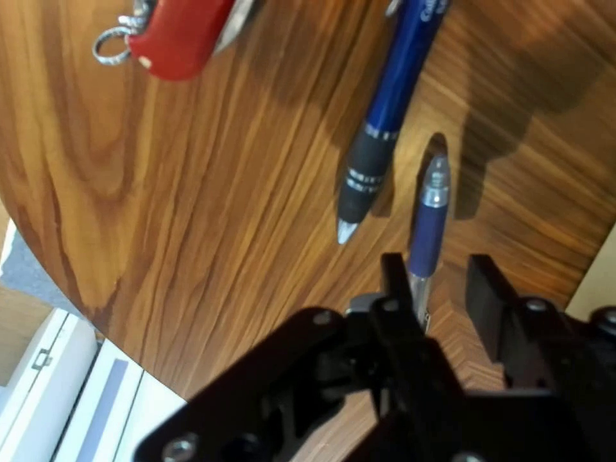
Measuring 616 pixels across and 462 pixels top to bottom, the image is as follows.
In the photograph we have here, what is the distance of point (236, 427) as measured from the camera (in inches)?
3.39

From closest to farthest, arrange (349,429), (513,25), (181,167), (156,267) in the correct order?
(513,25) < (181,167) < (156,267) < (349,429)

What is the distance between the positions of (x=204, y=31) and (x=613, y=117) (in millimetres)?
121

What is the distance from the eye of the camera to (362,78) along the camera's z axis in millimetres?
136

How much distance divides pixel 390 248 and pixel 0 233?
166.5 centimetres

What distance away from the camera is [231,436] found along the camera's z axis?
0.277 ft

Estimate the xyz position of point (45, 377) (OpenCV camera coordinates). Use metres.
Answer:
(-0.831, 0.469, 1.586)

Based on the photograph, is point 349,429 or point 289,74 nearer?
point 289,74

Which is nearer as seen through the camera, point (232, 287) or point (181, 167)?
point (181, 167)

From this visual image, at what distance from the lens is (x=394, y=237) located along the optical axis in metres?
0.18

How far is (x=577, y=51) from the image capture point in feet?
0.41

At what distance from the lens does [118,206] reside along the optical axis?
18.2cm

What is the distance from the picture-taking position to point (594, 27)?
0.12 metres

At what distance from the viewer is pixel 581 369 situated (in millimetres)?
88

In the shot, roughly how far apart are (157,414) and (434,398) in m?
2.06

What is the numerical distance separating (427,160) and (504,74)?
0.118 feet

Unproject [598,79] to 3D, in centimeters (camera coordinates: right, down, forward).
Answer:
(8.4, -4.4, 12.9)

